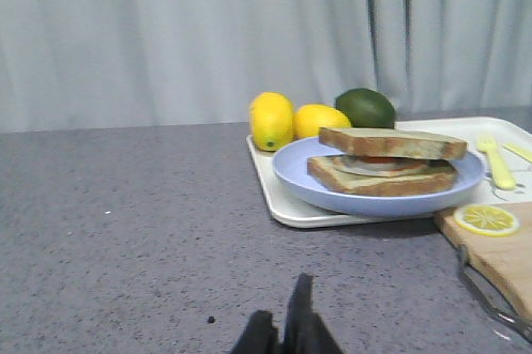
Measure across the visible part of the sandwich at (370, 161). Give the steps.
Physical size ≈ 15.6 cm
Edge pixels: (307, 161), (451, 163)
Size in pixels = √((451 − 307)² + (163 − 161)²) = 144 px
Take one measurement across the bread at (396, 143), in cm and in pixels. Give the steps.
Physical size ≈ 15.6 cm
Edge pixels: (319, 139), (466, 147)
Size in pixels = √((466 − 319)² + (147 − 139)²) = 147 px
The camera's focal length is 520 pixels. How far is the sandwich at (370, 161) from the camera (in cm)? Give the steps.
Depth = focal length × physical size ÷ size in pixels = 520 × 15.6 ÷ 144 = 56.3 cm
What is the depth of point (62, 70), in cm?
72.3
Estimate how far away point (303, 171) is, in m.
0.600
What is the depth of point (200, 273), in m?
0.444
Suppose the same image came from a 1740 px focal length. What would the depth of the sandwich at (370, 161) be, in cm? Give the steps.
Depth = focal length × physical size ÷ size in pixels = 1740 × 15.6 ÷ 144 = 188.5 cm
